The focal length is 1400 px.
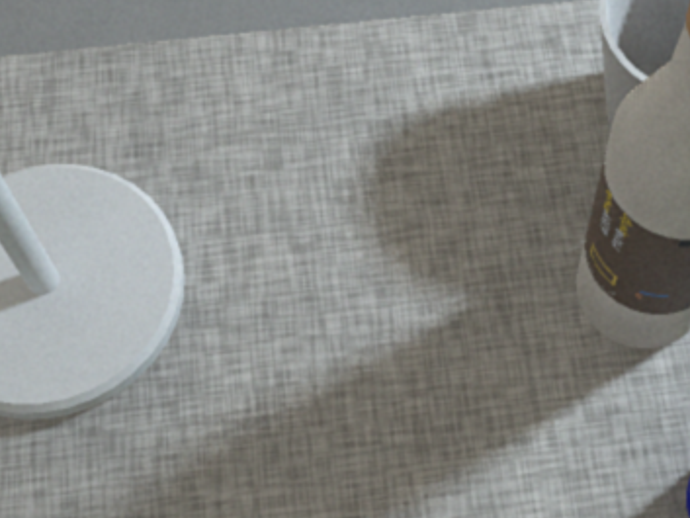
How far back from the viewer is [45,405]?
0.61 m

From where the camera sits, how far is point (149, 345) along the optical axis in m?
0.62

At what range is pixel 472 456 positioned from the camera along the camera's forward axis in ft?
1.98

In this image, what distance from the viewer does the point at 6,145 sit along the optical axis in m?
0.68

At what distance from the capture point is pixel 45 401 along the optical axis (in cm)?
61.0

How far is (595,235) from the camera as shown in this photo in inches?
22.28
